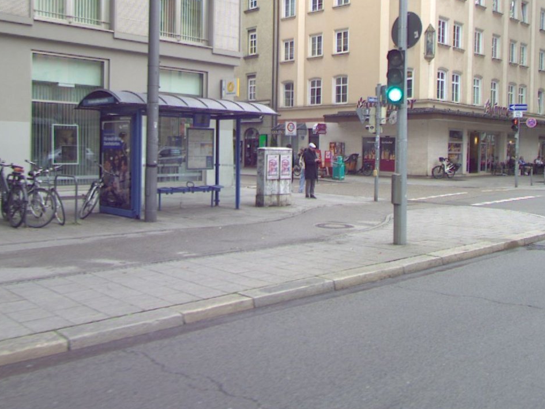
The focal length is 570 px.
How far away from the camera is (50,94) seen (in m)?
17.6

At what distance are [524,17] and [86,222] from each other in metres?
39.4

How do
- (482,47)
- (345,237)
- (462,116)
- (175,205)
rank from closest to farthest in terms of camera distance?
1. (345,237)
2. (175,205)
3. (462,116)
4. (482,47)

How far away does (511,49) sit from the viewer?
39.9m

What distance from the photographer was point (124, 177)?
11.9 metres

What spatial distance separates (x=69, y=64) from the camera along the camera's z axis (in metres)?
17.7

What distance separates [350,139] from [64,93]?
22.0 meters

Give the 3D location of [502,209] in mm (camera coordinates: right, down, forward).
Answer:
(6223, 89, 16424)

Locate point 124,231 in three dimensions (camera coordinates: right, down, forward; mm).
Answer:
(-2574, 447, 9754)

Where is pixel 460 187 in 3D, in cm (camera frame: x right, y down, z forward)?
(809, -75, 2582)

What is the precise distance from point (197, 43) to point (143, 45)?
235 centimetres

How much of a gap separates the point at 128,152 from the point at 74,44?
7527 millimetres

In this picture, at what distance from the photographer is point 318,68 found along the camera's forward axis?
38147 millimetres

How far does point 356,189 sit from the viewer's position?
2413 centimetres

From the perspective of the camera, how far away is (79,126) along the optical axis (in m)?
20.6

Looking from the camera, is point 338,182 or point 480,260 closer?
point 480,260

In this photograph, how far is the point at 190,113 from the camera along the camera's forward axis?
14.4 metres

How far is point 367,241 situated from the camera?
984cm

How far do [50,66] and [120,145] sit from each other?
713 centimetres

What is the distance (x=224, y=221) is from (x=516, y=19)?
35612mm

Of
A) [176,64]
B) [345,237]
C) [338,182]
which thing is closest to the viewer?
[345,237]

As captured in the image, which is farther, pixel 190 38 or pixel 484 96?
pixel 484 96

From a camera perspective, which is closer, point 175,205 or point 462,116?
point 175,205
